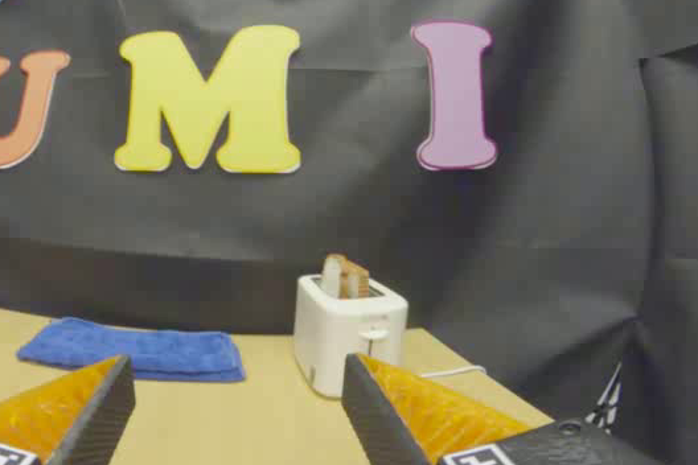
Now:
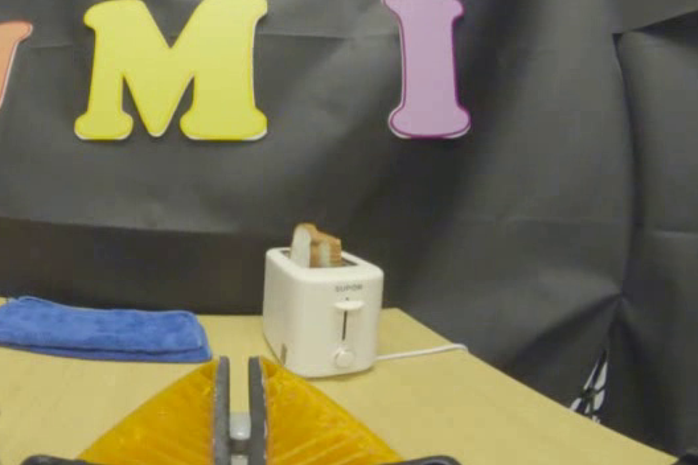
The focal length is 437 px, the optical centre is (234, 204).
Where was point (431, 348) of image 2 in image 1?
[452, 369]
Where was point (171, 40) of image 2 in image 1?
[206, 74]
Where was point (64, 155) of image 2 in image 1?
[104, 184]
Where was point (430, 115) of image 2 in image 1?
[458, 147]
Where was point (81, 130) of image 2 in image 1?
[121, 161]
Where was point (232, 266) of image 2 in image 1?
[265, 290]
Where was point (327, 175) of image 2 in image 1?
[358, 206]
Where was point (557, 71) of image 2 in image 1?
[581, 100]
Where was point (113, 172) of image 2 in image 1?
[152, 201]
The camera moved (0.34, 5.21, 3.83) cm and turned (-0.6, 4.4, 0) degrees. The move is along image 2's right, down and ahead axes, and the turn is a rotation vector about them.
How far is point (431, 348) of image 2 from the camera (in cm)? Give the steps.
Same point in image 1: (452, 369)
Lens distortion: too large to triangulate
Estimated depth: about 59.3 cm
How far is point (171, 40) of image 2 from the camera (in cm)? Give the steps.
Same point in image 1: (206, 74)
Lens distortion: too large to triangulate
Estimated depth: about 75.8 cm
